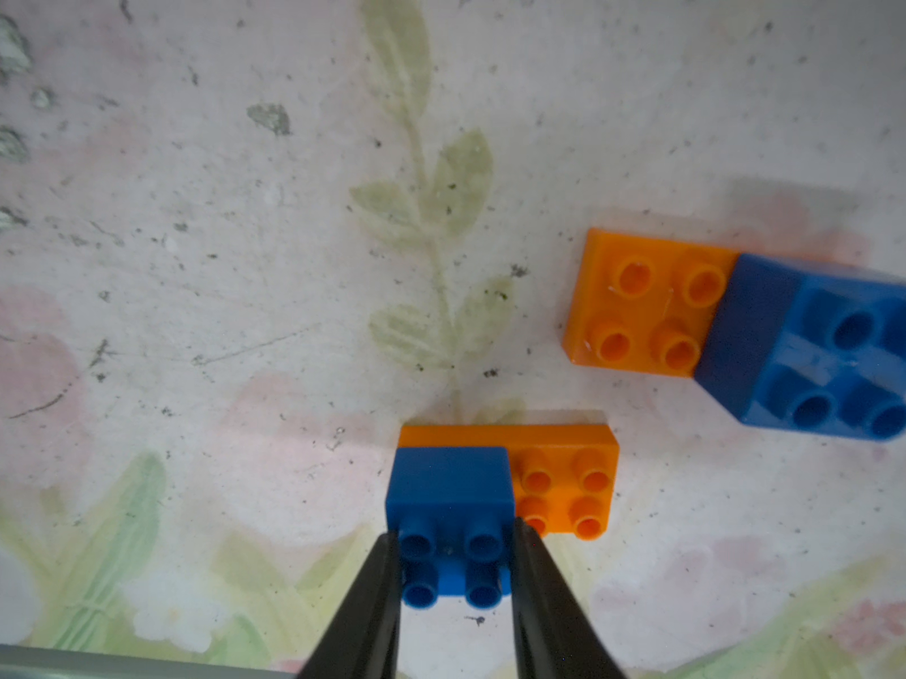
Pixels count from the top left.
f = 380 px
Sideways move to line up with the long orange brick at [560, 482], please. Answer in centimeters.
right by 3.1 cm

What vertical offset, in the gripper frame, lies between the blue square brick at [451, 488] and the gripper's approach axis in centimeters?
up by 1.5 cm

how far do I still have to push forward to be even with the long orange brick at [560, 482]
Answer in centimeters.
1.9 cm

